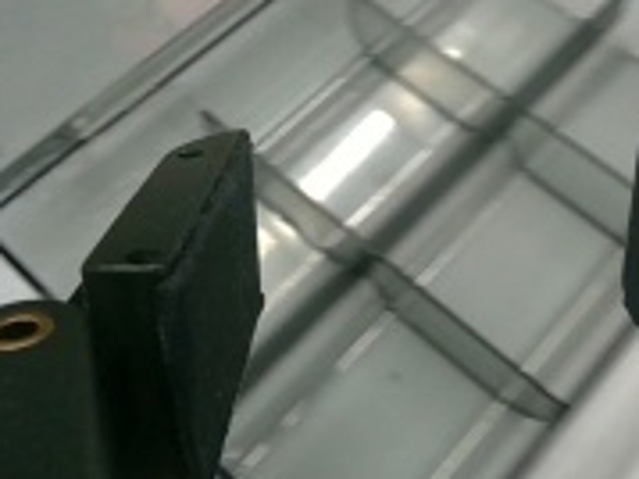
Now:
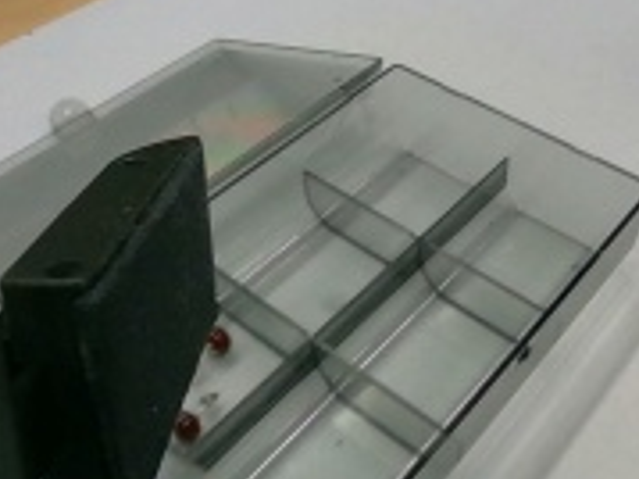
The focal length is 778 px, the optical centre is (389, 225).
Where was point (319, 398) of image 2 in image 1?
[371, 315]
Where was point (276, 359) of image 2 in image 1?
[314, 255]
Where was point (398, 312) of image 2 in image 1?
[469, 196]
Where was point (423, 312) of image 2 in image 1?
[503, 197]
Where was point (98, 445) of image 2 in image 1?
on the gripper
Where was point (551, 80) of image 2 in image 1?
out of view
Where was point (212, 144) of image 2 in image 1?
out of view
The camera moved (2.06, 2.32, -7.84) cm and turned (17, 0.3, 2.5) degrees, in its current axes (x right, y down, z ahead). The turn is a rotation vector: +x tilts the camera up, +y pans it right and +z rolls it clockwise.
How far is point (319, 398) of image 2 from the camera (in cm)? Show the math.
Match in image 1: (371, 315)
Lens distortion: small
Corrected for the turn = (371, 315) rotated by (-17, -0.3, -2.5) degrees = (375, 566)
Disparity in y = 566 − 398 = 168 px
Pixels from centre = 566 − 225 = 341 px
Depth = (focal length × move down − pixels from centre × move ahead) / disparity = (778 × 2.32 − 341 × (-7.84)) / 168 = (1804.96 − (-2673.44)) / 168 = 4478.4 / 168 = 26.7 cm
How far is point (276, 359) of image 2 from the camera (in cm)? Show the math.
Match in image 1: (314, 255)
Lens distortion: small
Corrected for the turn = (314, 255) rotated by (-17, -0.3, -2.5) degrees = (312, 500)
Disparity in y = 500 − 359 = 141 px
Pixels from centre = 500 − 225 = 275 px
Depth = (focal length × move down − pixels from centre × move ahead) / disparity = (778 × 2.32 − 275 × (-7.84)) / 141 = (1804.96 − (-2156)) / 141 = 3960.96 / 141 = 28.1 cm
